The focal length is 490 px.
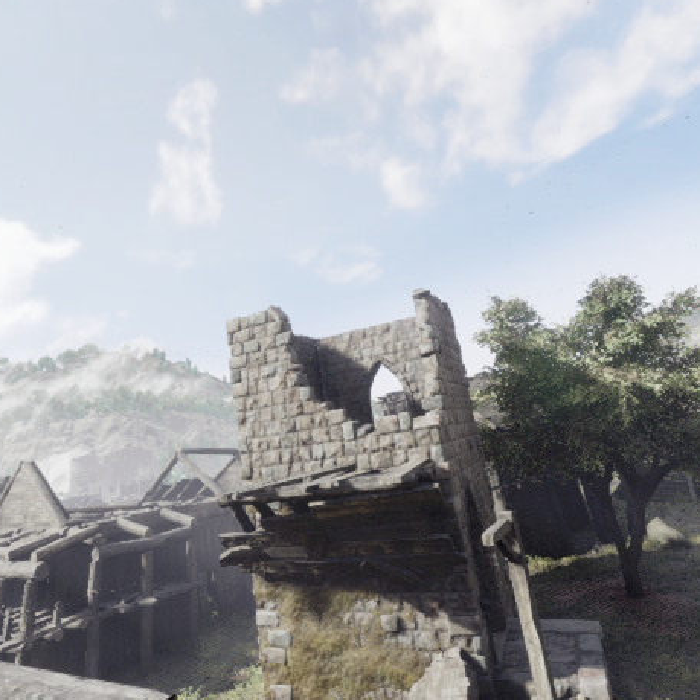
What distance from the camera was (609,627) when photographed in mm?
16479

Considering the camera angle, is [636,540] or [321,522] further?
[636,540]

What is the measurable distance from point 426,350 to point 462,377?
381cm

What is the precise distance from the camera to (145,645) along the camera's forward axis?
20137mm

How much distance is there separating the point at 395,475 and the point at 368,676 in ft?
18.8

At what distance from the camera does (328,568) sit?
41.9 ft

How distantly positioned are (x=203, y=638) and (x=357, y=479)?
15649mm

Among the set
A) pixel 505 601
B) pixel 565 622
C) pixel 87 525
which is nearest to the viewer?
pixel 565 622

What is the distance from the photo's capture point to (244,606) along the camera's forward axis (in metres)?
26.9

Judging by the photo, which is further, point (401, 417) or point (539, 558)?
point (539, 558)

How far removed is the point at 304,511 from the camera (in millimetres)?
12114

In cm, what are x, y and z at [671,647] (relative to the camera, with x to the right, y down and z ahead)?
(833, 774, 1402)

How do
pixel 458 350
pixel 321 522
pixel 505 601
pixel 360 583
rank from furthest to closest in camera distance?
pixel 458 350, pixel 505 601, pixel 360 583, pixel 321 522

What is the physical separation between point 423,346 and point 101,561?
51.0 ft

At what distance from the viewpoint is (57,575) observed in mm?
20125

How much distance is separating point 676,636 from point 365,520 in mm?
10187

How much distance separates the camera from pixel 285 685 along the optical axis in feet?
43.9

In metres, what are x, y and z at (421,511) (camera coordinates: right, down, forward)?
(1.53, 3.54, 11.16)

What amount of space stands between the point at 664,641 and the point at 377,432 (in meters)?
10.0

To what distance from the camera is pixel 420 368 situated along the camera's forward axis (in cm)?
1858

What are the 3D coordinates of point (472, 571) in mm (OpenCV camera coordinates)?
(2873, 5294, 12411)

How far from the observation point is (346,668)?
12823 mm

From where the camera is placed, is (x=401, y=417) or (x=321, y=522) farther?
(x=401, y=417)
